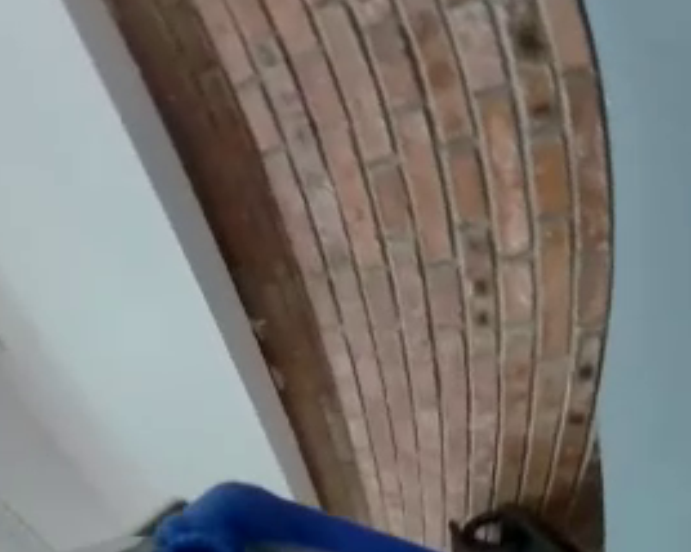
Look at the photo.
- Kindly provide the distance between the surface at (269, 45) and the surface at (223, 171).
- 247 mm.
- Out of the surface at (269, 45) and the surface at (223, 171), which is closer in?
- The surface at (269, 45).
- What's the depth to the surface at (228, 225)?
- 792 mm.
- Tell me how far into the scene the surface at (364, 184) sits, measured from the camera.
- 673 mm.
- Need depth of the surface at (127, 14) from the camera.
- 613 mm.
